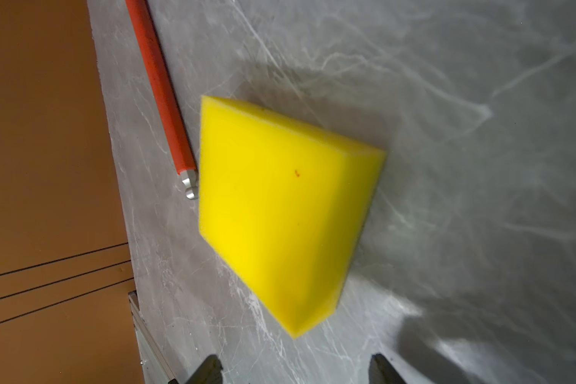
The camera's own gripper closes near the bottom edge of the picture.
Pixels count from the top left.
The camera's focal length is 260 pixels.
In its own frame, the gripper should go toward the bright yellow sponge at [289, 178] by 0 centimeters to the left and 6 centimeters up.
